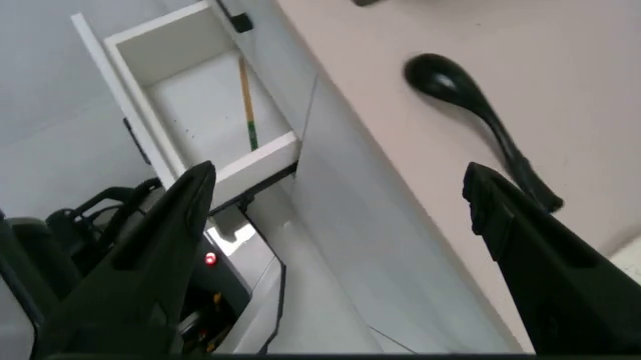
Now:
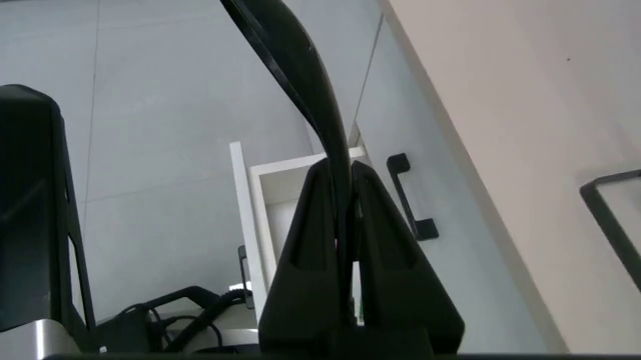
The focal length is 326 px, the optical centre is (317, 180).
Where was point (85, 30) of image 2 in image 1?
out of view
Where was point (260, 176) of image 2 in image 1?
[117, 45]
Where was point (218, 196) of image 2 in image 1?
[115, 117]
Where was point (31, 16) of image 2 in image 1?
out of view
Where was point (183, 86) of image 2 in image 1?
[29, 14]
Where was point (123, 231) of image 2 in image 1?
[26, 177]
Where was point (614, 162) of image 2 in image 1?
out of view
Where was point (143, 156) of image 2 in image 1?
[15, 100]
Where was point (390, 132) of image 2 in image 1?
out of view
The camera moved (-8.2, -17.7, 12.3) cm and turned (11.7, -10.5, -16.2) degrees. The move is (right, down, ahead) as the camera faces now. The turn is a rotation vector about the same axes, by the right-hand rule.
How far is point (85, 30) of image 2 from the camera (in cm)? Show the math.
Same point in image 1: out of view, so can't triangulate
Depth by eye ≈ 134.7 cm
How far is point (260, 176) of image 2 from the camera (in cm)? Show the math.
Same point in image 1: (117, 45)
Lens distortion: small
Corrected for the turn = (117, 45) rotated by (-11.7, 10.5, 16.2) degrees = (231, 90)
Disparity in y = 90 − 176 = -86 px
Pixels from centre = 90 − 180 = -90 px
Depth = (focal length × move down − pixels from centre × move ahead) / disparity = (326 × (-17.7) − (-90) × 12.3) / (-86) = (-5770.2 − (-1107)) / (-86) = -4663.2 / (-86) = 54.2 cm
